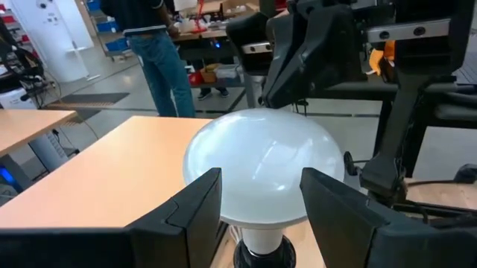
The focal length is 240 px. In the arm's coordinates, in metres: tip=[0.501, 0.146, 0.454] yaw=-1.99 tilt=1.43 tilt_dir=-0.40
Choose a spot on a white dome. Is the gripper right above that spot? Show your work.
White dome: at (261, 142)
Going straight down, the gripper lands: below the picture
Error right in the picture ≈ 0.001 m
Error up in the picture ≈ 0.039 m
Picture right, in the arm's axes = (cos(yaw), sin(yaw)) = (cos(-1.99), sin(-1.99)) = (-0.407, -0.913)
Picture up, in the arm's axes = (-sin(yaw), cos(yaw)) = (0.913, -0.407)
Move = error right × picture right + error up × picture up = 0.001 × (-0.407, -0.913) + 0.039 × (0.913, -0.407) = (0.035, -0.017) m
New position = tip + move = (0.501, 0.146) + (0.035, -0.017) = (0.536, 0.129) m
Distance to move = √(0.035² + (-0.017)²) = 0.039 m
Lined up (within 0.02 m)? 0.039 ≥ 0.02, so no
